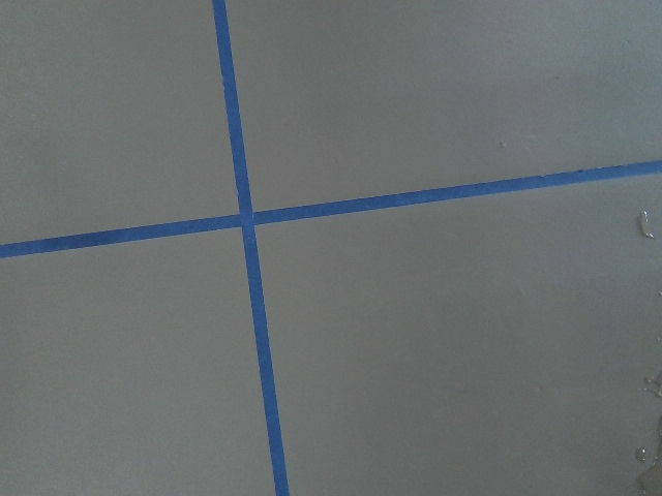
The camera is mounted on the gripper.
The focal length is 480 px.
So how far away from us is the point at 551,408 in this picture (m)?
Approximately 0.372 m

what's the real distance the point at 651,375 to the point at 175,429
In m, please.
Approximately 0.370 m

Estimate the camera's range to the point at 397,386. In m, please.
Approximately 0.369 m

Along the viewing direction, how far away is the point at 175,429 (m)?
Approximately 0.361 m

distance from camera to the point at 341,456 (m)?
Approximately 0.365 m

